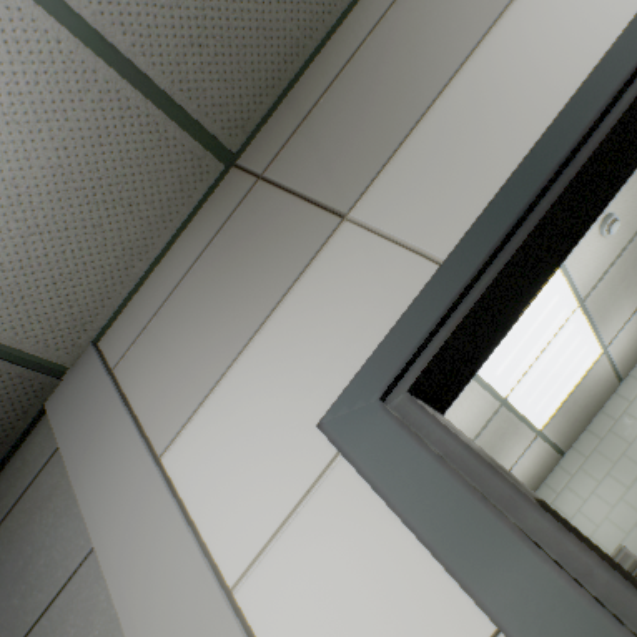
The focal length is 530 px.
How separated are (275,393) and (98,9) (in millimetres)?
1212

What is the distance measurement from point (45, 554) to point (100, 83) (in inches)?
58.0

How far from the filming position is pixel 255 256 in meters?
1.75

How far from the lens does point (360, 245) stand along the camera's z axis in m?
1.48

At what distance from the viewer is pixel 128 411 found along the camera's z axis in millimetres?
1763

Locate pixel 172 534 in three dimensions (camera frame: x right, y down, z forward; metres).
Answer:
(-0.37, 0.56, 1.40)

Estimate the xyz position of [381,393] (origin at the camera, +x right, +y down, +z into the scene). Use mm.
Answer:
(148, 171, 1195)

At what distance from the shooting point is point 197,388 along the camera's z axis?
165 cm

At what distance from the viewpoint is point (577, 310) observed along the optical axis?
4.09 m

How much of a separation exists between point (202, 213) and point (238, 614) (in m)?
1.39

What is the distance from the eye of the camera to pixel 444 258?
4.19ft

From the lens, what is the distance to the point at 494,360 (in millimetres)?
3738

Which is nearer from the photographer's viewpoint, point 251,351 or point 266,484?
point 266,484

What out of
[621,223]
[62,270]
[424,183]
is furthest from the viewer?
[621,223]

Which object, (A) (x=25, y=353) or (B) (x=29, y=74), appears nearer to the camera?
(B) (x=29, y=74)

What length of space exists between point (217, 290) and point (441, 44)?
1041 mm

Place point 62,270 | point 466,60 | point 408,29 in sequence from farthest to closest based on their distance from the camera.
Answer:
point 62,270, point 408,29, point 466,60

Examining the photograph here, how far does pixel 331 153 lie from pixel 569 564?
1.35 m

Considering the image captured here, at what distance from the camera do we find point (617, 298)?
4.39 metres

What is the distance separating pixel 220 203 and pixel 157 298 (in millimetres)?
413

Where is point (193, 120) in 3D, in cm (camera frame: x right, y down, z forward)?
(-42, -68, 192)

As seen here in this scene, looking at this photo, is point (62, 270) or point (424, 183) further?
point (62, 270)

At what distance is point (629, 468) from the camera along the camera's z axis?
5058 millimetres
